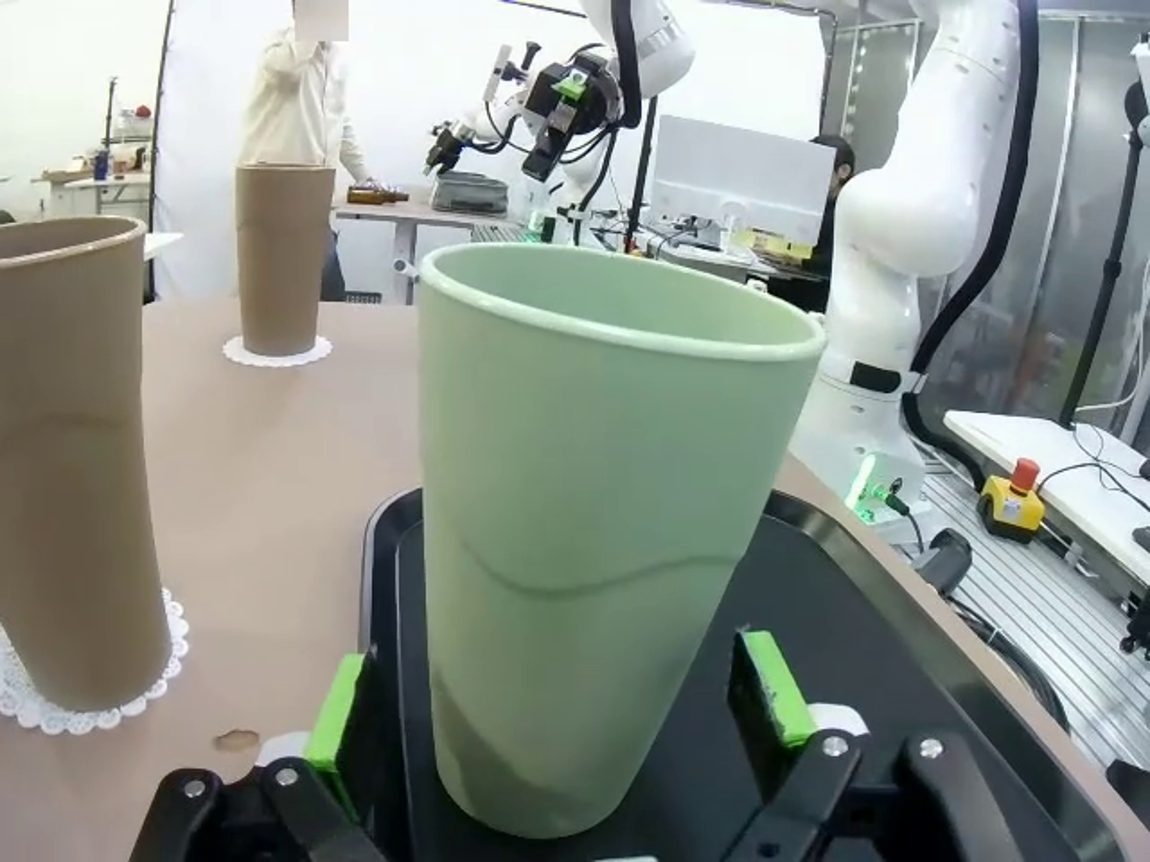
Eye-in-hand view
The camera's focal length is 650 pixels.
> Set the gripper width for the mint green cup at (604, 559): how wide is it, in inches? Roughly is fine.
3 in
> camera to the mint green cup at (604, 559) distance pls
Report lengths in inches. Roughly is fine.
5 in
